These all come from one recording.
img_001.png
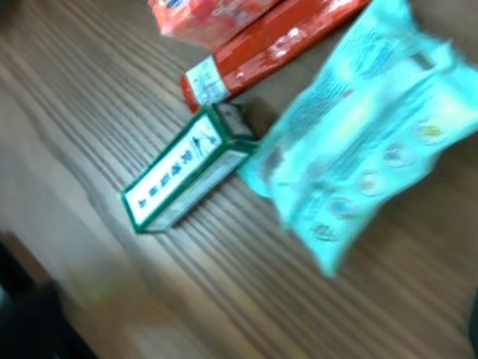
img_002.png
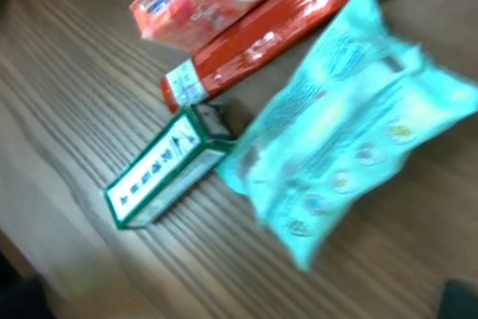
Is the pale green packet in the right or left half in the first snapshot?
right
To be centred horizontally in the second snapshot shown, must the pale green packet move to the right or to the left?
left
